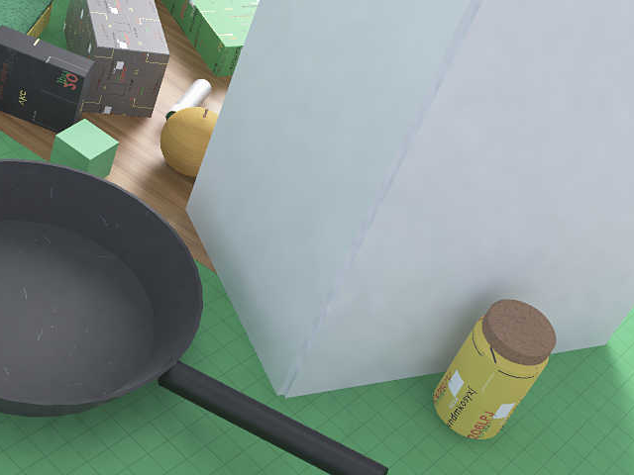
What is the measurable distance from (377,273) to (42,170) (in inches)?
11.43

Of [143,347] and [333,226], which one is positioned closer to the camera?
[333,226]

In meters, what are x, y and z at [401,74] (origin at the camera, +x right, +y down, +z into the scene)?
(0.053, -0.101, 0.740)

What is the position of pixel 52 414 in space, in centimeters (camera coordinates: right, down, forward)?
(-18.0, 12.1, 81.9)

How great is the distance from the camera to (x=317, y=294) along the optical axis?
848 mm

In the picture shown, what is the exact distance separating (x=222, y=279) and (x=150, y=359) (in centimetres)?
11.8

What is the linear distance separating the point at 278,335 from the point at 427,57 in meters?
0.277

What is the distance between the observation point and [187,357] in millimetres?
909

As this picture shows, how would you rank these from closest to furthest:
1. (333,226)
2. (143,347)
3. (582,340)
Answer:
1. (333,226)
2. (143,347)
3. (582,340)

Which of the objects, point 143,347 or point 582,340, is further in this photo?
point 582,340

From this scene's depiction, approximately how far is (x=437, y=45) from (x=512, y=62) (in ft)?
0.176

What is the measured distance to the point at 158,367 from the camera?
851mm

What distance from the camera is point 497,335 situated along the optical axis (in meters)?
0.878

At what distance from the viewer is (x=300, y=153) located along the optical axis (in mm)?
853

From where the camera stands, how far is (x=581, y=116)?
2.629 feet

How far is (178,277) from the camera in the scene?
36.27 inches

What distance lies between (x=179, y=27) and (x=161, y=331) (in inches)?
16.88

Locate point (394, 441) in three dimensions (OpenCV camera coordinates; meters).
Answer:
(0.060, 0.157, 0.916)

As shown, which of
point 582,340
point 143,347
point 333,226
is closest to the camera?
point 333,226

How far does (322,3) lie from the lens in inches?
32.02

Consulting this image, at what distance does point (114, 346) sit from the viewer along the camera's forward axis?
34.94 inches

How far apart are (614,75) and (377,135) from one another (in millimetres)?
163
